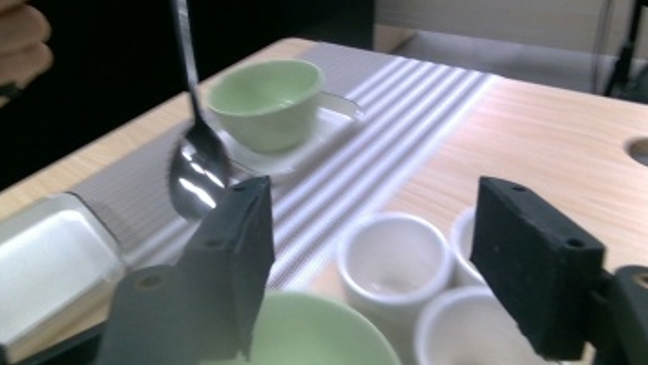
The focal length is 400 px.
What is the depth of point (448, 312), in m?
0.197
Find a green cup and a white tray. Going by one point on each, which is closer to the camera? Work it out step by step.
Green cup: at (263, 97), depth ≈ 46.2 cm
White tray: at (39, 267), depth ≈ 33.9 cm
Depths: 33.9 < 46.2
Closer to the camera: white tray
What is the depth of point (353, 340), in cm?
18.9
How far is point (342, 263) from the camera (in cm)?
22.2
